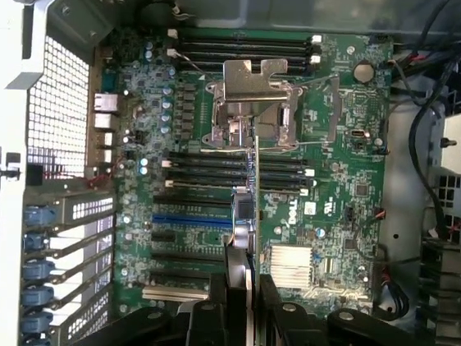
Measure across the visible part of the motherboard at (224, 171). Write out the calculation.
Actual span: about 28.6 cm
Endpoints: (115, 171), (383, 173)
Span in the image = sqrt((383 - 115)^2 + (173 - 171)^2) = 268 px
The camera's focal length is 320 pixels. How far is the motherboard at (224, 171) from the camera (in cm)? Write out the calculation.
Depth = focal length * actual span / span in the image = 320 * 28.6 / 268 = 34.1 cm
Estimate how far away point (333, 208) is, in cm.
34.0
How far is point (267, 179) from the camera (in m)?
0.339
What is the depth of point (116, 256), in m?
0.359
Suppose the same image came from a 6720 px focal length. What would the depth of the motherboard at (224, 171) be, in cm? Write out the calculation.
Depth = focal length * actual span / span in the image = 6720 * 28.6 / 268 = 717.1 cm
